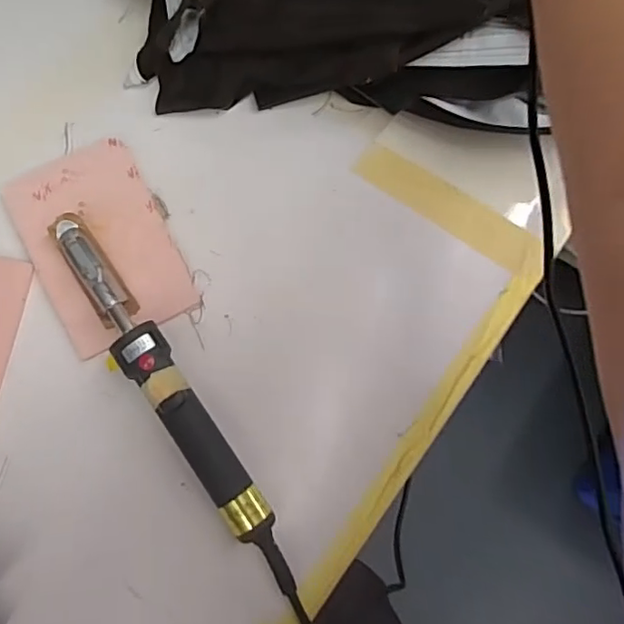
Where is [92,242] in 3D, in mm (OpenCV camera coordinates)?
(-175, -56, 417)

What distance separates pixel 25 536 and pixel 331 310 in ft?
0.923

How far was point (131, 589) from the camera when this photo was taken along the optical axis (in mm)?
374

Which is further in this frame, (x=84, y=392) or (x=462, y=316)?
(x=462, y=316)

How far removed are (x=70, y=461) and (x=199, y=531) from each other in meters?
0.106

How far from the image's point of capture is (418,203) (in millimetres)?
501

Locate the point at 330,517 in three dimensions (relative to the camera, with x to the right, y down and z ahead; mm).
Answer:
(8, 142, 415)

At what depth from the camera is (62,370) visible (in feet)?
1.325

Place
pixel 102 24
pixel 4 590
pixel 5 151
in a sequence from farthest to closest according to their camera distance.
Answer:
pixel 102 24 → pixel 5 151 → pixel 4 590

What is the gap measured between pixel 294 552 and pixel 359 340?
160mm

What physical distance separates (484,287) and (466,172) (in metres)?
0.103

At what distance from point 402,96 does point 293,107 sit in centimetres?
9.4

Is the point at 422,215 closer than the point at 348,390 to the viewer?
No

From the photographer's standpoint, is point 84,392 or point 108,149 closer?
point 84,392

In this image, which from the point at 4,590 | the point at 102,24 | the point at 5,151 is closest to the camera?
the point at 4,590

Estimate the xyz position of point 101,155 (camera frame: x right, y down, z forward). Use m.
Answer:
(-0.188, -0.140, 0.461)

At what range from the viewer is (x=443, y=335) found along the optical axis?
0.469m

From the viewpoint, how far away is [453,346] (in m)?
0.470

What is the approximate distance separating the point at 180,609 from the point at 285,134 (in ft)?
1.265

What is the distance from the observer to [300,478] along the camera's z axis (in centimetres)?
42.2

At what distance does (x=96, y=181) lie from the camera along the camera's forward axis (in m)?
0.450

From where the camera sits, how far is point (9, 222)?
426mm

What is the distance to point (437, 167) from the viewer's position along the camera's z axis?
515 millimetres
